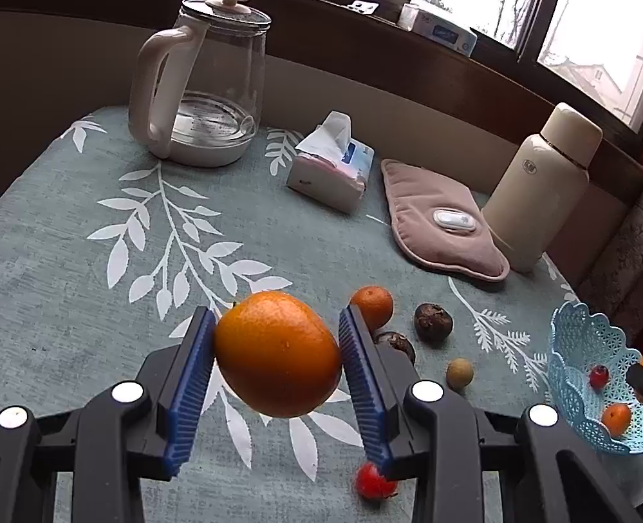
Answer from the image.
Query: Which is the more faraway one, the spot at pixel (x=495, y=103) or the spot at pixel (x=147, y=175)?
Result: the spot at pixel (x=495, y=103)
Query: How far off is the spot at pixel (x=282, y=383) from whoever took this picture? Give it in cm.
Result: roughly 10.7 centimeters
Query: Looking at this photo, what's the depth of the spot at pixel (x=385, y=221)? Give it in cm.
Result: roughly 51.4 centimeters
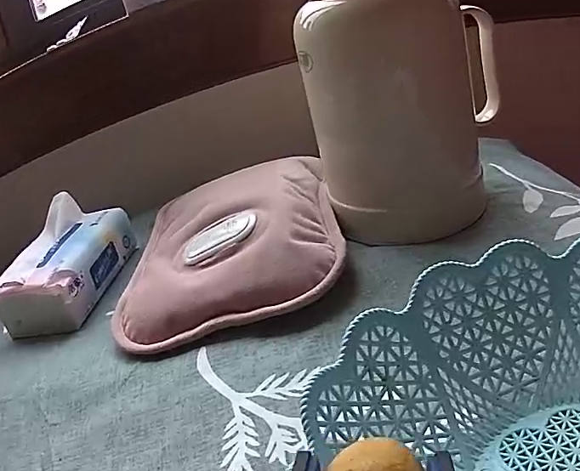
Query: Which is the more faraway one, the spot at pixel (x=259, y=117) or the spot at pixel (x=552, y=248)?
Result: the spot at pixel (x=259, y=117)
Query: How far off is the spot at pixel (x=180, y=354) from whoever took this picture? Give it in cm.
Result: roughly 31.9 centimeters
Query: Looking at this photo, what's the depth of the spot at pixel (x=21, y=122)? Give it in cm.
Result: roughly 56.8 centimeters
